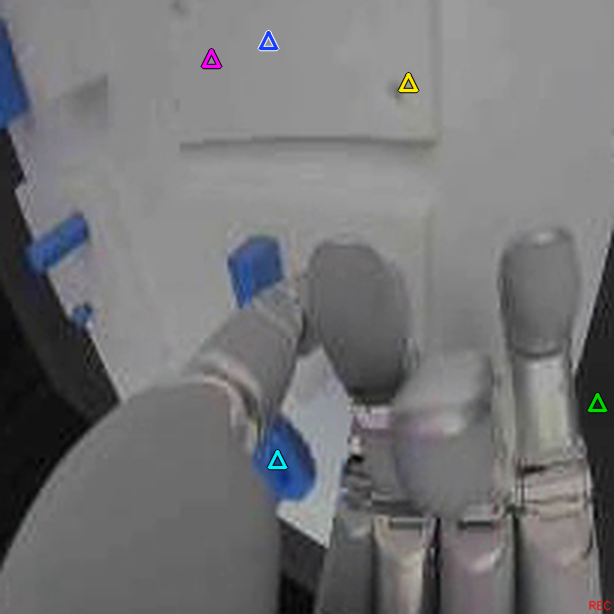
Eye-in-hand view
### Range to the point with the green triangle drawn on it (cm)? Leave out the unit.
11.8

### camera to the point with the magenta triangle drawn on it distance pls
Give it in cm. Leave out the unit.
13.3

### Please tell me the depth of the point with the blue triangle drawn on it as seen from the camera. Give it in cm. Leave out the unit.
11.8

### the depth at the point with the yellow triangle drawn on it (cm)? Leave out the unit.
10.1

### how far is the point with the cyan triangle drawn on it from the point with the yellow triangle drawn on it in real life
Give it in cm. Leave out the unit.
16.6

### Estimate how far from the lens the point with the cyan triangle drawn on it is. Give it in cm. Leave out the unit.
21.5

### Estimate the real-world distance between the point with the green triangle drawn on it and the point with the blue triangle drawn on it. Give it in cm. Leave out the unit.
14.2

